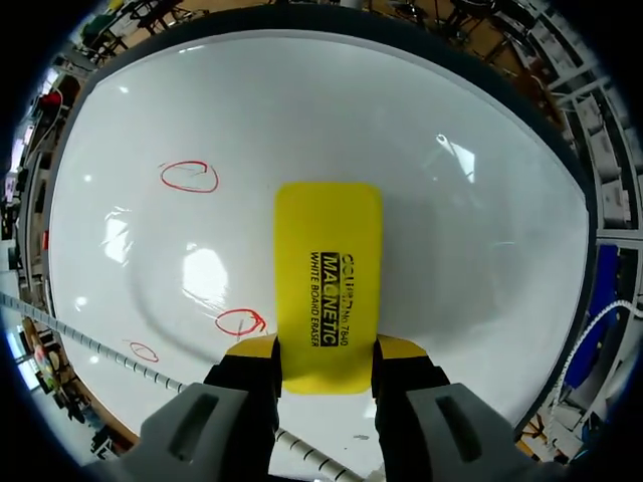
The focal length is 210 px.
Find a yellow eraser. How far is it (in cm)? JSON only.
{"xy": [327, 221], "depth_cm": 8.7}
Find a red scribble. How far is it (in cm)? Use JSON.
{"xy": [202, 165], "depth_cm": 11.7}
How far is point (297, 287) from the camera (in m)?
0.086
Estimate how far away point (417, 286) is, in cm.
12.2
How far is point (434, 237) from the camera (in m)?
0.121
